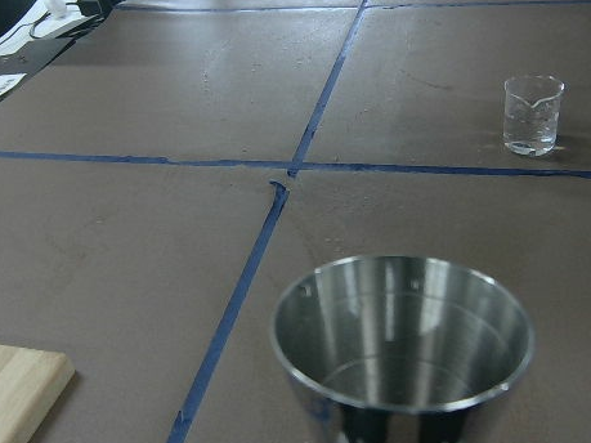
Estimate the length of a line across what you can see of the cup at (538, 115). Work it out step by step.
Physical span: about 4.4 cm
Opposite edges: (505, 114), (558, 116)
Apparent span = sqrt((558 - 505)^2 + (116 - 114)^2) = 53 px
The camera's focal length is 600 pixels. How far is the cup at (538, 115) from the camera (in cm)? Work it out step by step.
Depth = focal length * physical span / apparent span = 600 * 4.4 / 53 = 49.8 cm
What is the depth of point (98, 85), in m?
0.738
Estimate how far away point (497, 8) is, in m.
0.814
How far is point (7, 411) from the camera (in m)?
0.348
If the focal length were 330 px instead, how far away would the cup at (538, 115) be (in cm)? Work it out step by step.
Depth = focal length * physical span / apparent span = 330 * 4.4 / 53 = 27.4 cm
